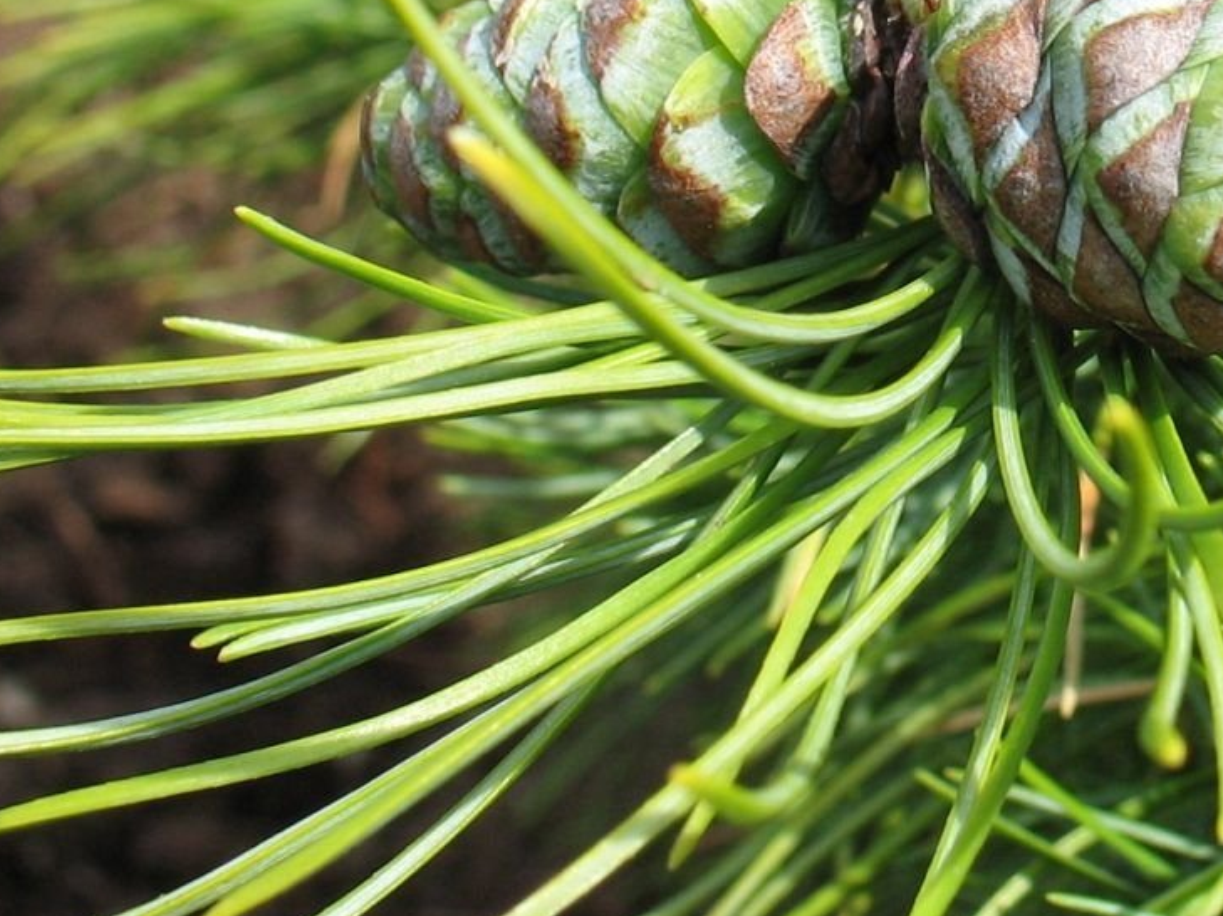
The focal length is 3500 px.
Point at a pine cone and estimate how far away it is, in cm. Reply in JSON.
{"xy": [653, 99], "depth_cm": 30.0}
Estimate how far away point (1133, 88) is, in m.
0.278
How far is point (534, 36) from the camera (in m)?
0.304
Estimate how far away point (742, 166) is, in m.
0.303
